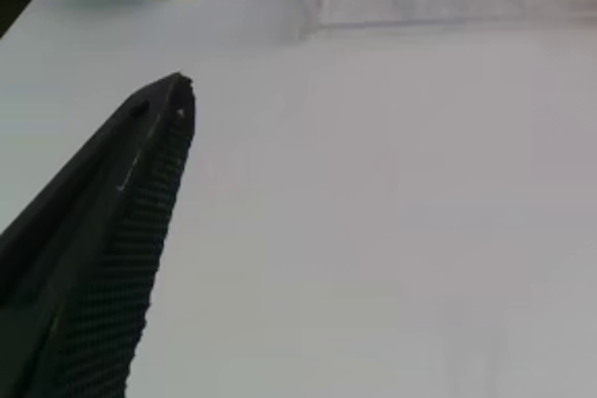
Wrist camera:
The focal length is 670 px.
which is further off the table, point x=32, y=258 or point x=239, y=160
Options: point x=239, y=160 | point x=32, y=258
point x=32, y=258

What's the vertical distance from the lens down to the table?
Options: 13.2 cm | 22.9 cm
22.9 cm

